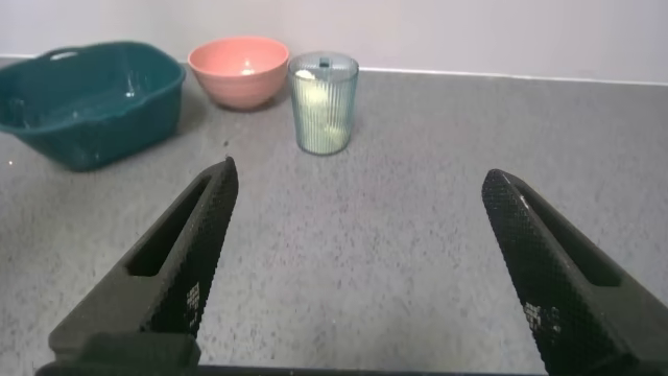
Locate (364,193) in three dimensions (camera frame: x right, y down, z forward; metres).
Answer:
(0.039, 0.002, 0.399)

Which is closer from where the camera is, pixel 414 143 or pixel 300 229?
pixel 300 229

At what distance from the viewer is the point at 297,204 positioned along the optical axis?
15.07 inches

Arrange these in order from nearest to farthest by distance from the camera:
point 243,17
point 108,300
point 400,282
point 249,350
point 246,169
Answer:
point 108,300 → point 249,350 → point 400,282 → point 246,169 → point 243,17

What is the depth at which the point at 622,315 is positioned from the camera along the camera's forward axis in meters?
0.065

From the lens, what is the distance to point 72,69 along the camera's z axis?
47.3 cm

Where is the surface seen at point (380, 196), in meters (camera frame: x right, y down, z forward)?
(0.057, 0.006, 0.395)

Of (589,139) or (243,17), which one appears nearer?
(589,139)

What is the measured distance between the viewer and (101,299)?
6.6 centimetres

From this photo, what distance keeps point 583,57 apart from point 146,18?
78.2 centimetres

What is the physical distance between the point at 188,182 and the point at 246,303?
18.2 cm

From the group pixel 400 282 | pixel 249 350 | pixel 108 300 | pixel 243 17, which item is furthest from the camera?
pixel 243 17

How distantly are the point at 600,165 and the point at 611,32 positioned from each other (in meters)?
0.295

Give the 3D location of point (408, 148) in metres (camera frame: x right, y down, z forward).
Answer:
(0.106, -0.059, 0.466)

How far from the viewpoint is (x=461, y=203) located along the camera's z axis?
1.285ft

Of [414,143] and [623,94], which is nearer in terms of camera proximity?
[414,143]

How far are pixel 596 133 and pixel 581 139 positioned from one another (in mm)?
37

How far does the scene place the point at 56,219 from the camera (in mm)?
356

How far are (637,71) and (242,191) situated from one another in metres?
0.739

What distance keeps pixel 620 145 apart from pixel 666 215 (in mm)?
142

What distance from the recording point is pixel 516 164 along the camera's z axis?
0.447 meters

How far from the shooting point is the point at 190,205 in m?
0.092

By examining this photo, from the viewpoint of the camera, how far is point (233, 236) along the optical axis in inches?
13.69
